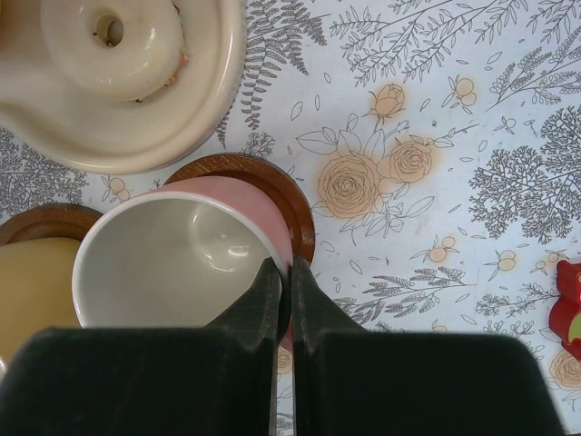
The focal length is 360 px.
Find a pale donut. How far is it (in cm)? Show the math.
Position in the image: (125, 72)
Opposite edges: (48, 50), (182, 50)
Size in pixels = 182 − 48 = 134 px
Actual size ≈ 6.7 cm
Depth = focal length × actual size ÷ size in pixels = 360 × 6.7 ÷ 134 = 18.0 cm
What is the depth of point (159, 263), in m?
0.18
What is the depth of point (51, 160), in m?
0.23
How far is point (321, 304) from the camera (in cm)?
9.5
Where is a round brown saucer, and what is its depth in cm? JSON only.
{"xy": [257, 172], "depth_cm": 22.0}
